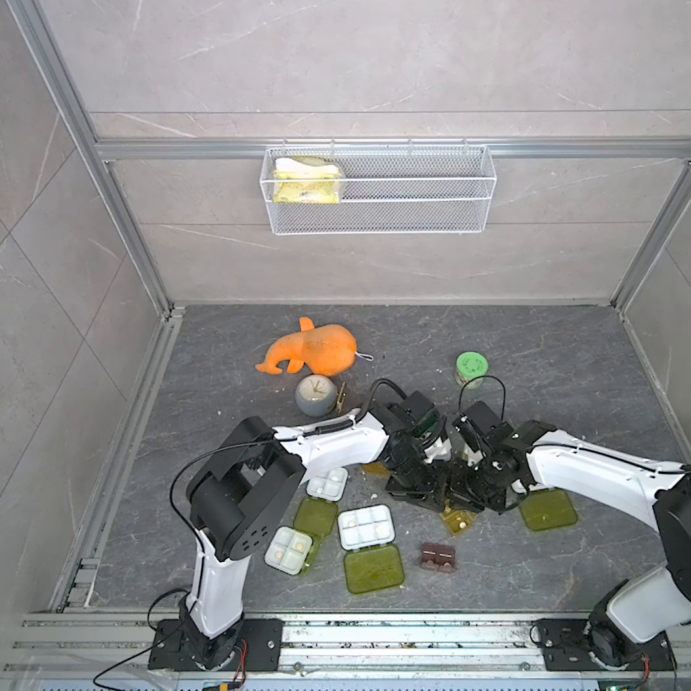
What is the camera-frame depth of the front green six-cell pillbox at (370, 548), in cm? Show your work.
Real size ≈ 9.0 cm
Edge pixels: (345, 554), (395, 543)
Size in the image = sqrt((395 - 345)^2 + (554 - 543)^2) = 51 px
Focal length ≈ 480 px
Depth = focal length * real size / size in the image = 480 * 9.0 / 51 = 84.7 cm
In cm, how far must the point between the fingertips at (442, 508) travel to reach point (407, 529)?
7.8
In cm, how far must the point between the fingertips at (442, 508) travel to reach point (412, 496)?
8.8
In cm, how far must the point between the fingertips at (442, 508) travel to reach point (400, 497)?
9.4
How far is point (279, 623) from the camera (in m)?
0.785
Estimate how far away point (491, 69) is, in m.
0.834
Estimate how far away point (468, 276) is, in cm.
121.0
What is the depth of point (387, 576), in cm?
82.0
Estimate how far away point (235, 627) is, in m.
0.660
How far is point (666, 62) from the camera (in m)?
0.836
